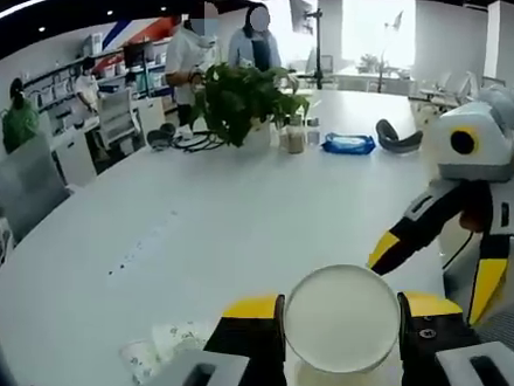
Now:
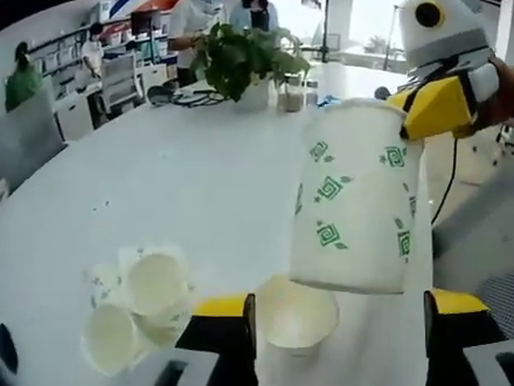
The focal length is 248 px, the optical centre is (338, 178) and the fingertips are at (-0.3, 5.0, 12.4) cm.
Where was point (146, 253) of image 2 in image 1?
[180, 333]
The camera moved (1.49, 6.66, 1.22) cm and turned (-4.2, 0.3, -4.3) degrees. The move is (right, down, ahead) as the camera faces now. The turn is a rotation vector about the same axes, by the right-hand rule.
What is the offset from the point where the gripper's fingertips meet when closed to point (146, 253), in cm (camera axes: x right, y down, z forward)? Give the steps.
Same point in image 1: (180, 333)
Lens distortion: too large to triangulate
Depth ≈ 21.2 cm
Right of the camera ≈ -22.1 cm
Down from the camera ≈ 8.6 cm
From the fingertips = (right, down, depth) − fingertips = (-22.1, 8.6, 21.2) − (-0.3, 5.0, 12.4) = (-21.8, 3.6, 8.8) cm
Between the fingers? no
